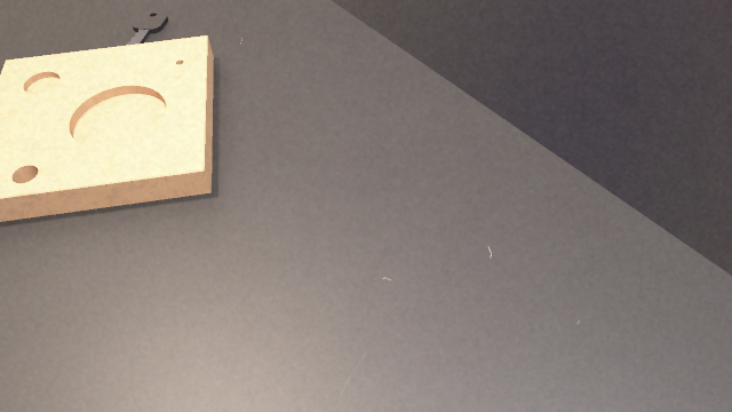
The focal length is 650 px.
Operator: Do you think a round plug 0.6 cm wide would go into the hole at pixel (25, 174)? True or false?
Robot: True
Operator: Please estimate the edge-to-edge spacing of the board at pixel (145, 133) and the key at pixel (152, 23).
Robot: 1.3 cm
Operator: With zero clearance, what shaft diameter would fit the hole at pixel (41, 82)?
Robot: 1.8 cm
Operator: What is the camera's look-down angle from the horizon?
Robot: 49 degrees
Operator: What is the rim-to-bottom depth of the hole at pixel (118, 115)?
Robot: 0.5 cm
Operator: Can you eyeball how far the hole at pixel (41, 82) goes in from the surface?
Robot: 0.4 cm
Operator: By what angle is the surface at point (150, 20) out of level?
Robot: 2 degrees
